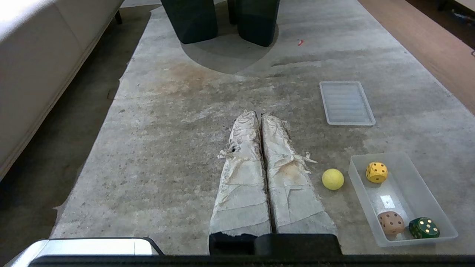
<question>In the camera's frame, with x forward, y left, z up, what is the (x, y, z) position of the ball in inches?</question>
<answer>(29.2, -11.7, -5.2)</answer>
